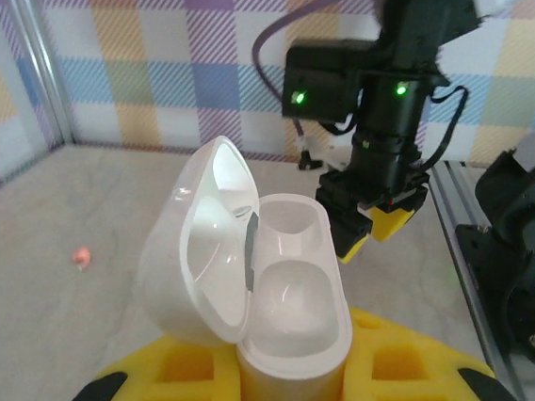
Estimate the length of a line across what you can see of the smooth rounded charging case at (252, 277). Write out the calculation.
Real size: about 4.2 cm
Edges: (170, 196), (341, 366)
Size in pixels = sqrt((341 - 170)^2 + (366 - 196)^2) = 241 px
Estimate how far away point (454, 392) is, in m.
0.055
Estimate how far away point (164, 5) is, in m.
0.635
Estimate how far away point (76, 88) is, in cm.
73.9
